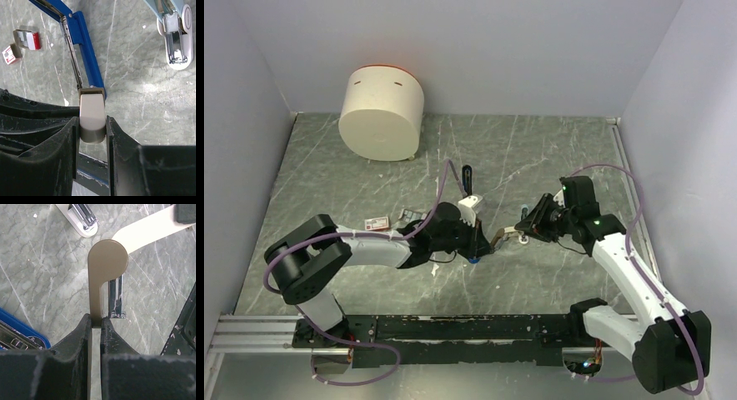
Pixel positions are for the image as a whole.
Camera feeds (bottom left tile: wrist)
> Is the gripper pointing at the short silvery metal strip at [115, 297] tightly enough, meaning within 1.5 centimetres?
No
